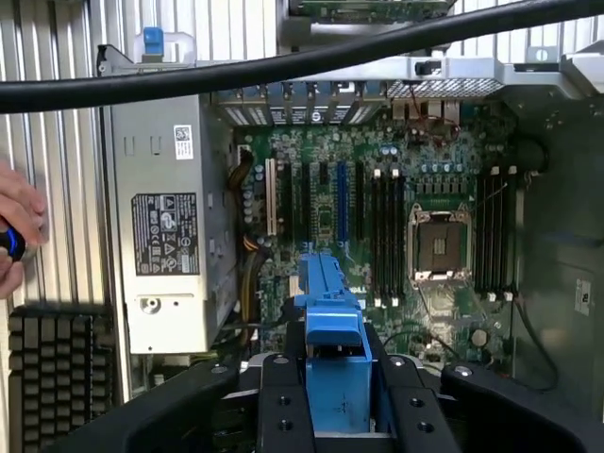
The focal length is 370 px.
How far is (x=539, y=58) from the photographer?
29.3 cm

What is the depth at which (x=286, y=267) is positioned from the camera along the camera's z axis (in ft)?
1.463

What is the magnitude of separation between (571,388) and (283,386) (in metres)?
0.389

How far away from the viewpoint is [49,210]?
0.454 meters

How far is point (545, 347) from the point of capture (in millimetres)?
392

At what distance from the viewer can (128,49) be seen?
0.431 metres

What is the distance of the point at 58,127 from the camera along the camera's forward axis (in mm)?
444

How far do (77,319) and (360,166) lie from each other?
378 mm

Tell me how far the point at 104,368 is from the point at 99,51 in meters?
0.353

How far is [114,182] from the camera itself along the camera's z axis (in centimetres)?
28.3

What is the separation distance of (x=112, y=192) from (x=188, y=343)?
0.434 feet

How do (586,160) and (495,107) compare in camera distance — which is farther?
(495,107)

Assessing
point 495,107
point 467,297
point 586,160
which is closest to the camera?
point 586,160

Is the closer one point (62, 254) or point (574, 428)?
point (574, 428)

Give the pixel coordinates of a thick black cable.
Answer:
(282, 66)

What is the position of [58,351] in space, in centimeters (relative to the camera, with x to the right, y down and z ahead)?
(-28.8, 14.4, 43.6)

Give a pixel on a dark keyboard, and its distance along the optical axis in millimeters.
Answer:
[56, 367], 442 millimeters

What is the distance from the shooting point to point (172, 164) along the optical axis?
0.284 m

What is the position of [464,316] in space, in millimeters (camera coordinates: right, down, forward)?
(201, 106, 455)
